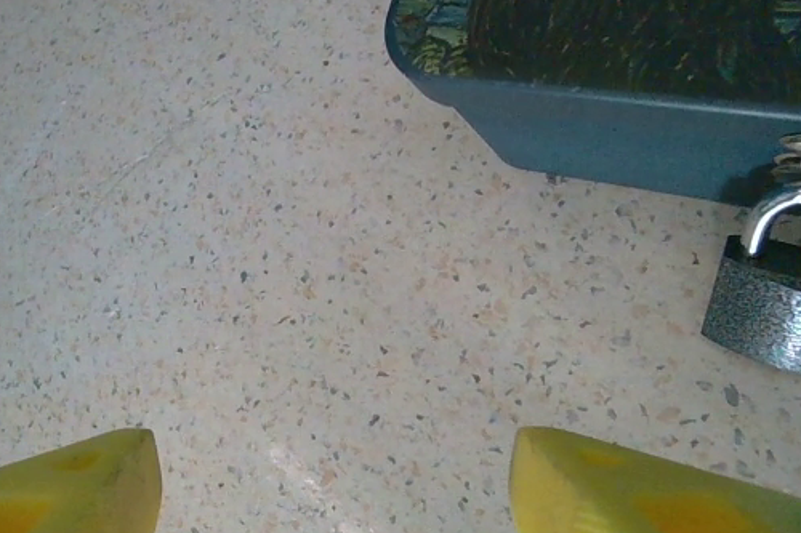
the padlock at (772, 301) forward separation from the gripper tips along the gripper's axis (centimeters): 4.2
fingertips to the dark blue painting-print box at (615, 0) (centimeters; positive means left and down and forward): (-5.0, -5.9, 4.9)
the padlock at (772, 301) side relative to gripper (left/right): right
